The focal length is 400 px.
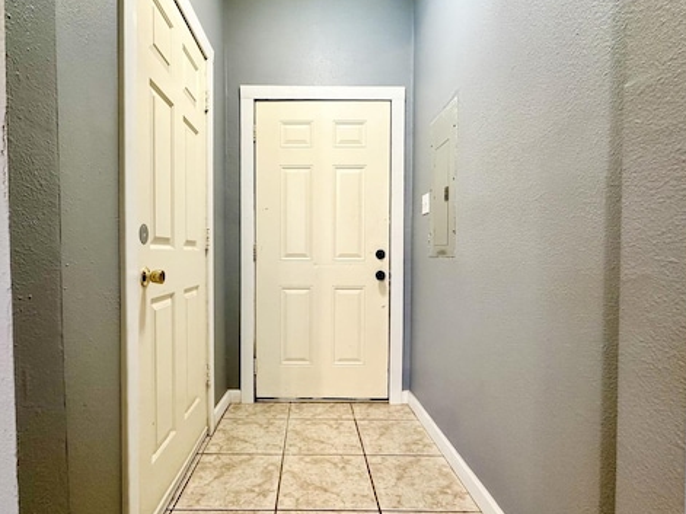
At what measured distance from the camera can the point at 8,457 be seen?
0.62 metres

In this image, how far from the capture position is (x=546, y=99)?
115cm

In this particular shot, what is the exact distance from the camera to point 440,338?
2043mm

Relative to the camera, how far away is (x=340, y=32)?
8.40 ft

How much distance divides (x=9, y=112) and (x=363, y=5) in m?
2.46

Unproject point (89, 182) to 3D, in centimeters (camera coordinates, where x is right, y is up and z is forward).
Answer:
(-62, 18, 93)

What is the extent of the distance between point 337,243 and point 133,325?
5.20 ft

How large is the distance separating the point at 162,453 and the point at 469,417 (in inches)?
46.3

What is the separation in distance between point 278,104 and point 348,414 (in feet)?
6.40

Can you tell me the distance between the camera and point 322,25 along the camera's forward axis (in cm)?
255

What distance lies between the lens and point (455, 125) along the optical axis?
1.85 metres

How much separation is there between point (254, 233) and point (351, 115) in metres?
0.96

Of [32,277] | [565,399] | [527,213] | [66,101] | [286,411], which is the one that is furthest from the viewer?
[286,411]

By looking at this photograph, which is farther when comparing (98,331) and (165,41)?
(165,41)

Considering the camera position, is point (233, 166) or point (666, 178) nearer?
point (666, 178)

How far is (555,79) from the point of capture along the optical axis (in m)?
1.11

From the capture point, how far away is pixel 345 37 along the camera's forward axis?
257cm

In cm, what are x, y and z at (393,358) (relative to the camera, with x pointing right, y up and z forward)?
(31, -65, 262)

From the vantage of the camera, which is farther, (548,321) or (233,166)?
(233,166)

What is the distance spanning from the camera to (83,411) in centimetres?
89

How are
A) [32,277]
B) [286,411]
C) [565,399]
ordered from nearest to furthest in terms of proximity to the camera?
1. [32,277]
2. [565,399]
3. [286,411]

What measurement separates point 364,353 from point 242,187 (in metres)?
1.31

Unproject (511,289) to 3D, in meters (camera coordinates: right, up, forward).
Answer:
(0.52, -0.10, 1.33)
